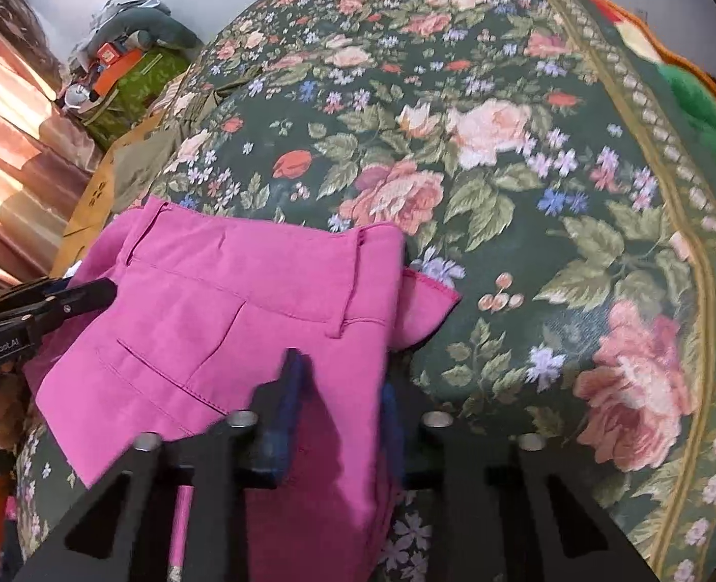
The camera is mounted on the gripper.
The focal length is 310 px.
Question: Pixel (373, 122) is how far from the camera (millimeters)? Leave out the unit.
Answer: 198

Question: the depth at pixel (280, 311) (millimeters)? Leave out the unit.
Answer: 132

Question: Any idea how far pixel (360, 353) is from pixel (265, 227) (millimeters)? Leave out the unit.
Answer: 92

